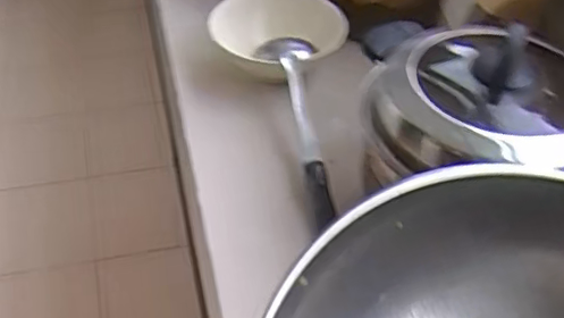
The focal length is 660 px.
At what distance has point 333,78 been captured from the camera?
0.995 meters

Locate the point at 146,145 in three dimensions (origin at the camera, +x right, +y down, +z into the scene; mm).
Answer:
(-389, -38, 1875)

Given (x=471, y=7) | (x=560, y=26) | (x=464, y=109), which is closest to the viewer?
(x=464, y=109)

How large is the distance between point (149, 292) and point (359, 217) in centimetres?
132.4

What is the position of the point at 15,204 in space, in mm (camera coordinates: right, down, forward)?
(-738, 127, 1782)

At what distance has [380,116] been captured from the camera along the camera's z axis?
2.191ft

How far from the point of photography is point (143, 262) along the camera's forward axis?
1.613 metres

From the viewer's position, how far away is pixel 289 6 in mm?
959

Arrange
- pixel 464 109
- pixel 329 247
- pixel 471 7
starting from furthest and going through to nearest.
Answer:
pixel 471 7 → pixel 464 109 → pixel 329 247

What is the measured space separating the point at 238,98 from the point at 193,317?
865 mm

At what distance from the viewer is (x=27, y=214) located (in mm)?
1768

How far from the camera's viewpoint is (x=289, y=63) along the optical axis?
0.853m

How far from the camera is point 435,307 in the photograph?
0.448 meters

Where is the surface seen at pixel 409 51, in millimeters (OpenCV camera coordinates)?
(132, -113, 702)

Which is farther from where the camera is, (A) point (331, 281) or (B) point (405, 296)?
(B) point (405, 296)

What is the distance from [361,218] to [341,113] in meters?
0.701

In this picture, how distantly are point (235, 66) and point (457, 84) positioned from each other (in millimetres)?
340

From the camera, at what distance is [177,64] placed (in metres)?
0.944

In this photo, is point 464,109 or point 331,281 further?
point 464,109

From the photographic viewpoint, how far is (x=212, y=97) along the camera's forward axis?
0.938m

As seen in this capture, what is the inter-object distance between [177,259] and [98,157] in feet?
1.429

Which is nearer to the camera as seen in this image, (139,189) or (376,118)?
(376,118)

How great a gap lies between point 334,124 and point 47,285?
936 mm
